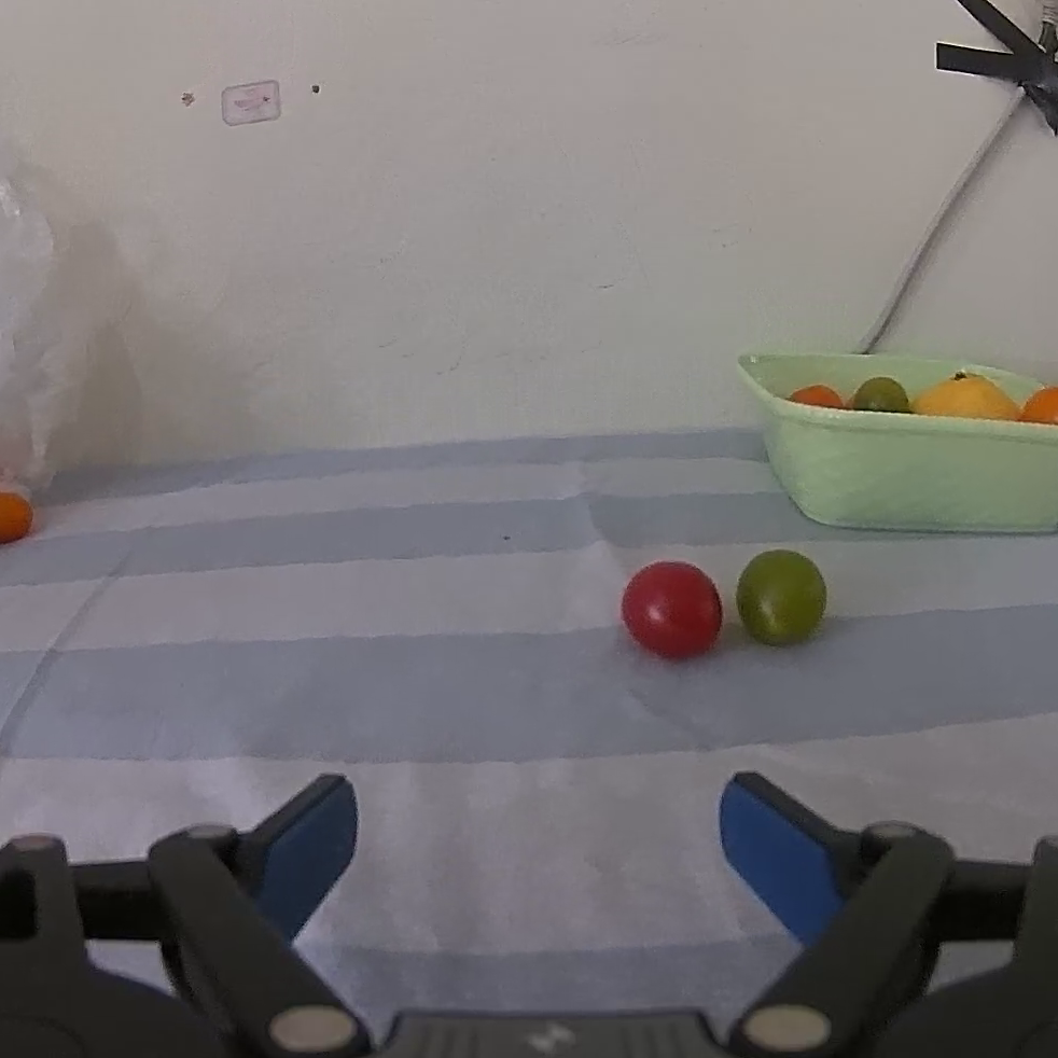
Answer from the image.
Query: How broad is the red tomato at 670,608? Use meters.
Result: 0.030 m.
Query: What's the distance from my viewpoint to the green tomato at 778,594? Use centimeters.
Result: 23.7 cm.
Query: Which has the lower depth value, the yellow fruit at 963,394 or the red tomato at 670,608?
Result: The red tomato.
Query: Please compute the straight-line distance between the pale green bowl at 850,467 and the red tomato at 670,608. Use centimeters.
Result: 12.6 cm.
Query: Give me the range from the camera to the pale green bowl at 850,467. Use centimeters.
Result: 30.5 cm.
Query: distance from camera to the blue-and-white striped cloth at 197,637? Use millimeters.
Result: 264 mm.
